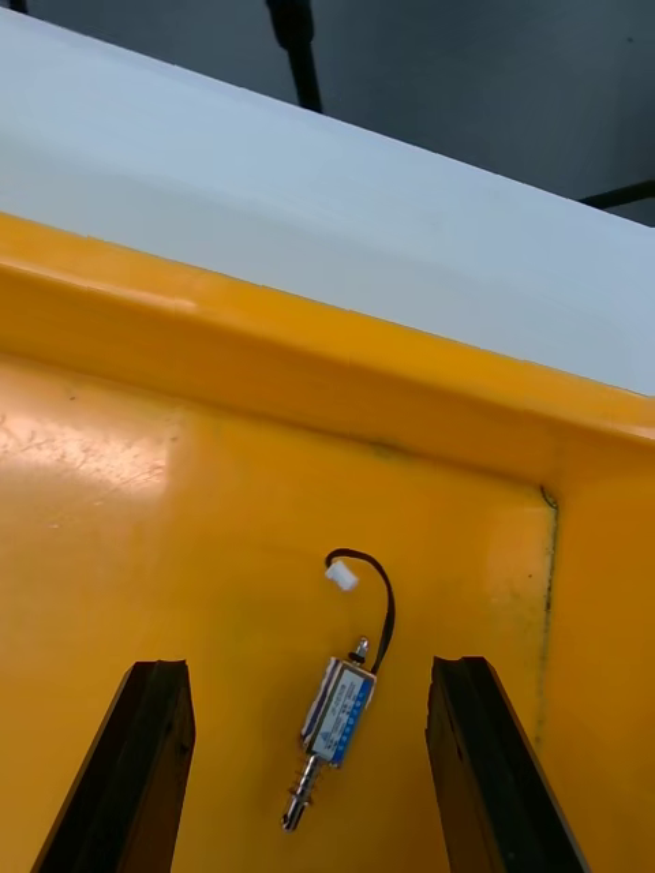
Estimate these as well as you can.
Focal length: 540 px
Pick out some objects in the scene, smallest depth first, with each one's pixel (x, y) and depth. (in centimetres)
small metal solenoid: [347, 686], 17.3 cm
yellow plastic bin: [183, 449], 19.5 cm

